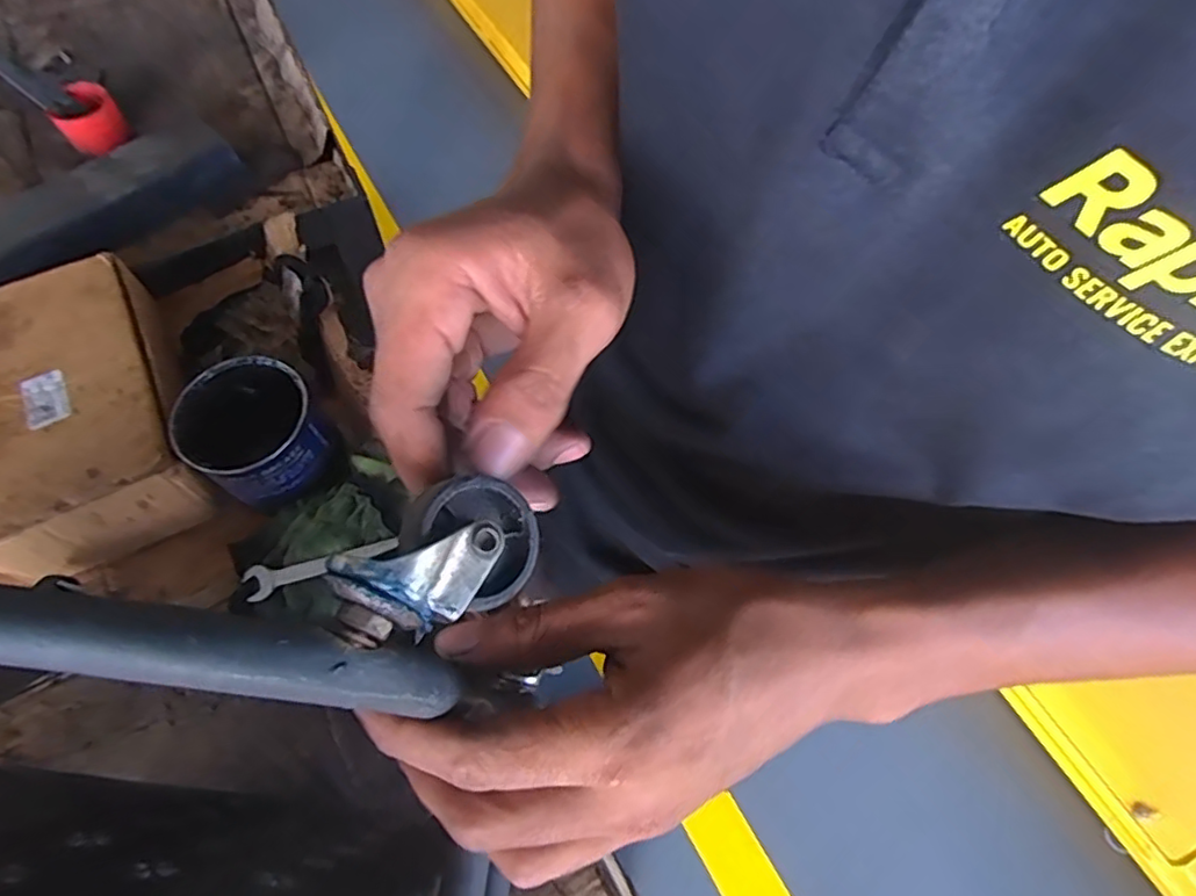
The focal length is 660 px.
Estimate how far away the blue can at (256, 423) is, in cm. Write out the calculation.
Edge pixels: (168, 432), (338, 433)
Physical size ≈ 13.7 cm
Size in pixels = √((338 − 168)² + (433 − 432)²) = 170 px
Distance = focal length × physical size / size in pixels = 660 × 13.7 / 170 = 53.2 cm
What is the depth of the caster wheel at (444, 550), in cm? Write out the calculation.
Edge pixels: (336, 617), (539, 531)
Physical size ≈ 6.1 cm
Size in pixels = √((539 − 336)² + (617 − 531)²) = 220 px
Distance = focal length × physical size / size in pixels = 660 × 6.1 / 220 = 18.3 cm
